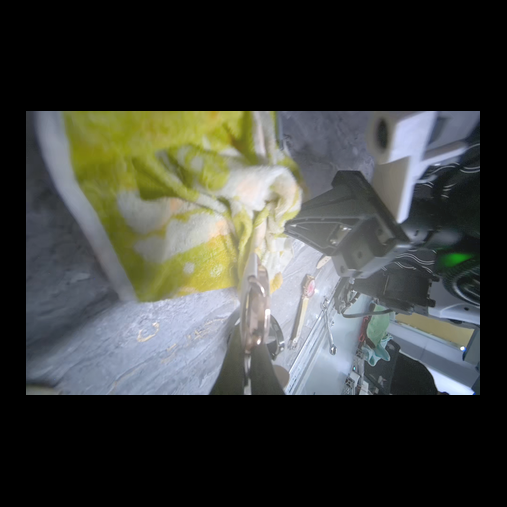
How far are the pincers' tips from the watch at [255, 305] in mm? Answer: 37 millimeters.
